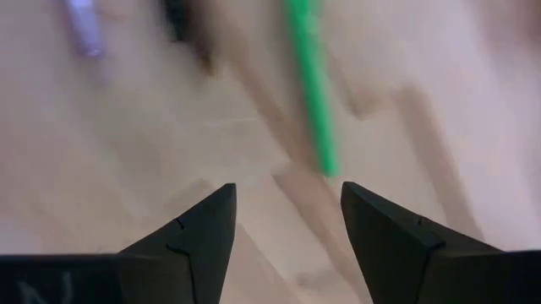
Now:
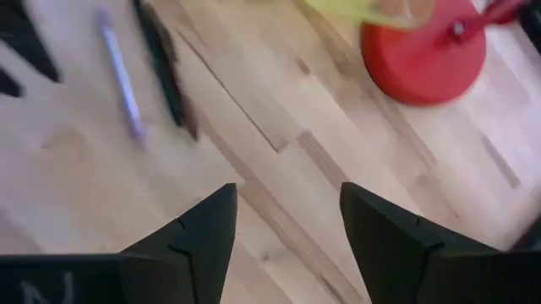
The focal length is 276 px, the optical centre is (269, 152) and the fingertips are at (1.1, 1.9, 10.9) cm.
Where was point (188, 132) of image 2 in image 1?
[194, 55]
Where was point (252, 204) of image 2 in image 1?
[296, 204]
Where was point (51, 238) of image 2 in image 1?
out of view
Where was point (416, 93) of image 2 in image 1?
out of view
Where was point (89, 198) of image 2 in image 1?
out of view
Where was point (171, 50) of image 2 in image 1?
out of view
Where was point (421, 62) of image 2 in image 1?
out of view
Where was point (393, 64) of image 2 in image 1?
out of view
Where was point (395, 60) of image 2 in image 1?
out of view
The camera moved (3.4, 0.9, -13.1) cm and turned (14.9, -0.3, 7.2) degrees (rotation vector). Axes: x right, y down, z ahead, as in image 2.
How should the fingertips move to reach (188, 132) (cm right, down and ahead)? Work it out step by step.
Same point in image 1: (194, 55)
Lens distortion: small
Without the rotation = (194, 55) rotated by (-14.9, 0.3, -7.2) degrees = (193, 140)
Disparity in y = 140 − 132 = 8 px, too small to triangulate
Depth by eye ≈ 27.3 cm
Right of the camera = (x − centre x) × depth / focal length = (188 − 269) × 27.3 / 276 = -8.0 cm
Down from the camera = (y − centre y) × depth / focal length = (132 − 152) × 27.3 / 276 = -2.0 cm
Offset = (right, down, depth) − fingertips = (-8.0, -2.0, 27.3) − (1.1, 1.9, 10.9) = (-9.1, -3.9, 16.4) cm
Between the fingers? no
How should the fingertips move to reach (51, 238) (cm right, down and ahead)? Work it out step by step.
Same point in image 1: out of view, so can't triangulate
Depth by eye ≈ 24.7 cm
Right of the camera ≈ -19.8 cm
Down from the camera ≈ 7.8 cm
Offset = (right, down, depth) − fingertips = (-19.8, 7.8, 24.7) − (1.1, 1.9, 10.9) = (-20.9, 5.9, 13.8) cm
Between the fingers? no
